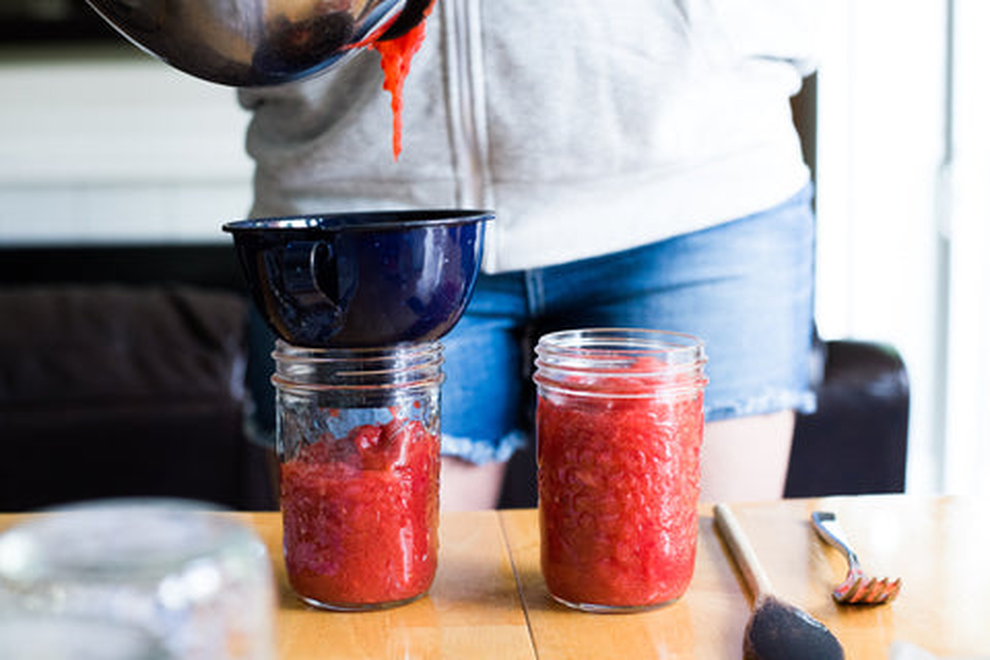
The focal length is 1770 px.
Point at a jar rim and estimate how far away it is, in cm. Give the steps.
Location: (619, 361)
Opposite edges: (537, 361), (706, 361)
Size in the image = 706 - 537 = 169 px
Physical size ≈ 8.2 cm
Distance from the camera = focal length * physical size / size in the image = 1770 * 8.2 / 169 = 85.9 cm
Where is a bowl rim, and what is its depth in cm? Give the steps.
Location: (361, 221)
Opposite edges: (223, 227), (493, 215)
Size in the image = sqrt((493 - 223)^2 + (227 - 215)^2) = 270 px
Physical size ≈ 13.9 cm
Distance from the camera = focal length * physical size / size in the image = 1770 * 13.9 / 270 = 91.1 cm
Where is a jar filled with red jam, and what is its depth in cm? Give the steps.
Location: (619, 465)
Opposite edges: (615, 609), (621, 331)
Size in the image = sqrt((621 - 615)^2 + (609 - 331)^2) = 278 px
Physical size ≈ 13.3 cm
Distance from the camera = focal length * physical size / size in the image = 1770 * 13.3 / 278 = 84.7 cm
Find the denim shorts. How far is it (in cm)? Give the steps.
Location: (644, 291)
Opposite edges: (446, 374), (813, 279)
Size in the image = sqrt((813 - 446)^2 + (374 - 279)^2) = 379 px
Physical size ≈ 23.2 cm
Distance from the camera = focal length * physical size / size in the image = 1770 * 23.2 / 379 = 108.3 cm
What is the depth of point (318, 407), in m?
0.87
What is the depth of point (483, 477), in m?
1.12
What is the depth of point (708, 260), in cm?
106.9
